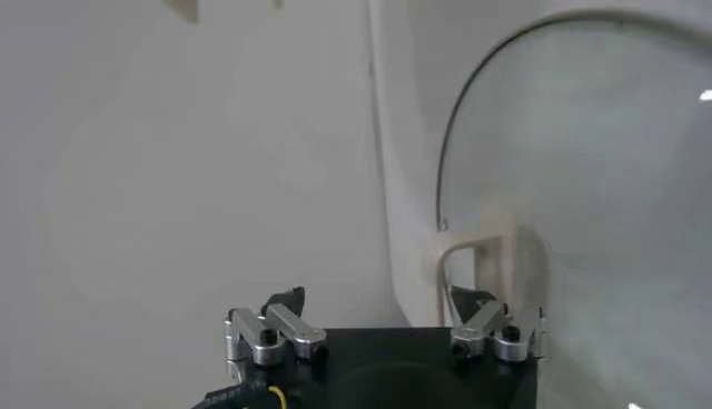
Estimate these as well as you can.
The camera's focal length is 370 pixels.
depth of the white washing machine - 18.9 centimeters
